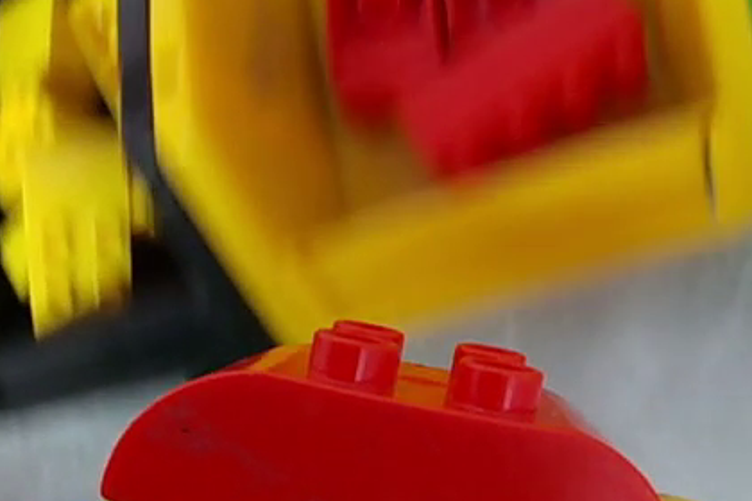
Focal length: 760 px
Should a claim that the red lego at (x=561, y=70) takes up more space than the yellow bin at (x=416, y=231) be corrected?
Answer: Yes
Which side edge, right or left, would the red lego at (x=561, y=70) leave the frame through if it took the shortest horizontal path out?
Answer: Right
